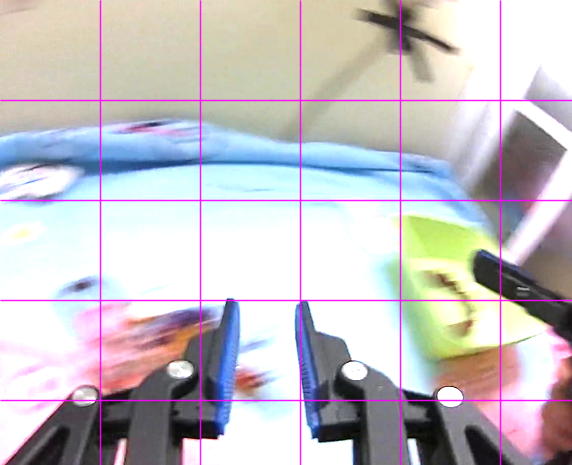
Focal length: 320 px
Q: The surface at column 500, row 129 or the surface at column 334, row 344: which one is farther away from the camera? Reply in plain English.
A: It's the surface at column 500, row 129.
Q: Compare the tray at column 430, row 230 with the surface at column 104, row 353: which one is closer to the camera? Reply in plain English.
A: Going with the surface at column 104, row 353.
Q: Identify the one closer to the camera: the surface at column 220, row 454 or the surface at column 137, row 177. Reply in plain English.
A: I'd say the surface at column 220, row 454.
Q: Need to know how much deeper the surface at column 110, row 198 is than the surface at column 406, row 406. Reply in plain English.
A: The gap is 22.8 cm.
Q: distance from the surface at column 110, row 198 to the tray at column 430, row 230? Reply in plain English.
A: Straight line: 36.4 cm.
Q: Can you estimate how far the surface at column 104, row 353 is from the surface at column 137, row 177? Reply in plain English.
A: ~21.3 cm
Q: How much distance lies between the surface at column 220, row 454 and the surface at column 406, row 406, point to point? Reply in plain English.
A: I'd say 15.0 cm.
